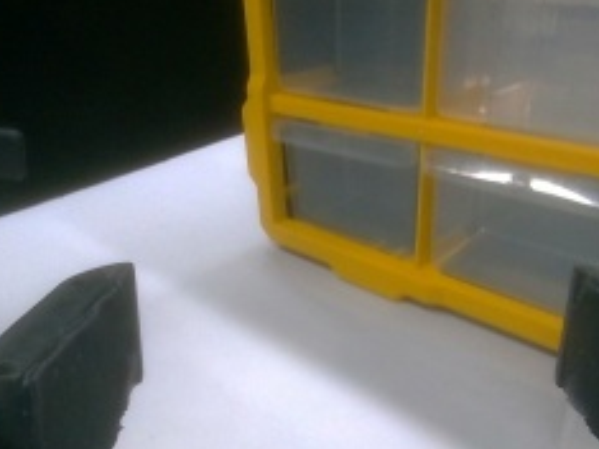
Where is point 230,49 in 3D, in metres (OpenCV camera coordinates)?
(-0.080, -0.203, 0.658)

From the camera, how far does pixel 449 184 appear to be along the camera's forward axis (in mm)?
319

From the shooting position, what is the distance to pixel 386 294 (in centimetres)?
36.4

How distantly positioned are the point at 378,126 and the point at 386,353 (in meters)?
0.132

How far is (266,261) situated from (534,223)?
7.74 inches

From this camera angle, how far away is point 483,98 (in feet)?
0.942

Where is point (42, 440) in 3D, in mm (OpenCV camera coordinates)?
(-30, 25, 64)

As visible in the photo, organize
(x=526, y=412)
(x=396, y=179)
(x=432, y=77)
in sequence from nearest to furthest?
(x=526, y=412), (x=432, y=77), (x=396, y=179)

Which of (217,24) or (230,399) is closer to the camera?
(230,399)

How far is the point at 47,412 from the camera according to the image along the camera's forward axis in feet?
0.213

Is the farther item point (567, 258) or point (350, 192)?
point (350, 192)

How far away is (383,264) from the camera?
36.0cm

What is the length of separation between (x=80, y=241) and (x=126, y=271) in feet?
1.333

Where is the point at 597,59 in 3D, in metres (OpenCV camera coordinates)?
(0.130, -0.071, 0.245)

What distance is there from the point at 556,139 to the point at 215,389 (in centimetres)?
21.5

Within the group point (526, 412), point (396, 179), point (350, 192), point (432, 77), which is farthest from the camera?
point (350, 192)

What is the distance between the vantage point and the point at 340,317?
350mm

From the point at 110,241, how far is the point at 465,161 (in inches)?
11.86

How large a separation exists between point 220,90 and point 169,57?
76mm

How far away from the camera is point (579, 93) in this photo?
0.834ft

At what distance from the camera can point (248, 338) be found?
33.7 centimetres

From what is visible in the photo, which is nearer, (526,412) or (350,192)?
(526,412)

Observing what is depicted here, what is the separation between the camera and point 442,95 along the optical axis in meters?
0.301
